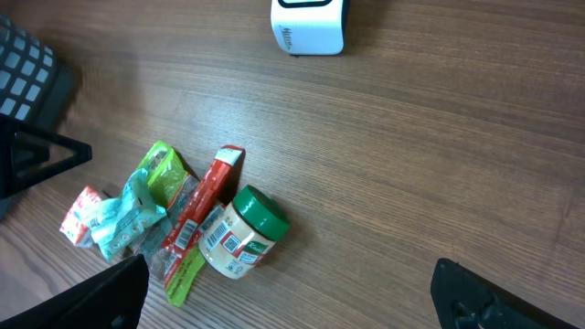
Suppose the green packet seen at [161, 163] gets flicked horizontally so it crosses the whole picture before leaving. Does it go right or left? right
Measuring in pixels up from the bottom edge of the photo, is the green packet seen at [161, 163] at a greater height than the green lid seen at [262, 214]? yes
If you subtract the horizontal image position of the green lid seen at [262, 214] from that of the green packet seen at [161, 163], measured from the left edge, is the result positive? no
